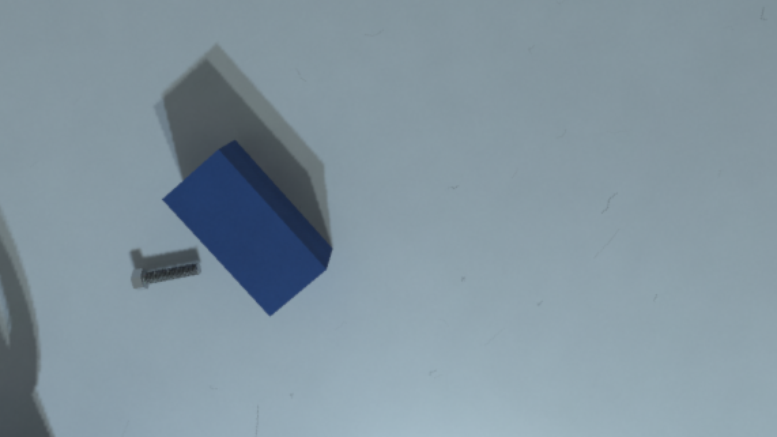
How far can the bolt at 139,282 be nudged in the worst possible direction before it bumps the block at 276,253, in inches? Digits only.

0.6

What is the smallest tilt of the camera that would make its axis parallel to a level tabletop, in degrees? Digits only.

76

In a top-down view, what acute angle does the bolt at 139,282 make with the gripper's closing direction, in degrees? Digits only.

13

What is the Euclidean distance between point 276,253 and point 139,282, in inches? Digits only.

2.5

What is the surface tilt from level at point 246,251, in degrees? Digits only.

0

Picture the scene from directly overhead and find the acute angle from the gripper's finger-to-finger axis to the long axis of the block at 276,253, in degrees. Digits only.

48

